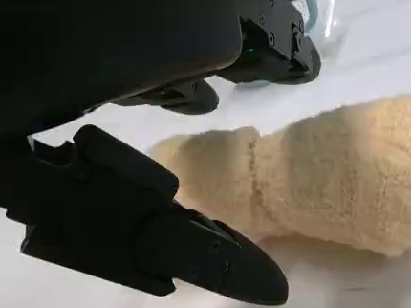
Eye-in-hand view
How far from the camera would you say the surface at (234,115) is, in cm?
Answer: Roughly 34.7 cm
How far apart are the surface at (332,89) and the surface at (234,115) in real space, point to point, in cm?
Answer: Roughly 9.4 cm
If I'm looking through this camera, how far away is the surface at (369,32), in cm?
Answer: Roughly 32.1 cm
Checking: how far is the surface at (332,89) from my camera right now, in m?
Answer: Roughly 0.289 m
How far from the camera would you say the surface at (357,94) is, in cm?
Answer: Roughly 26.4 cm
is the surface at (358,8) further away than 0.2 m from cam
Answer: Yes
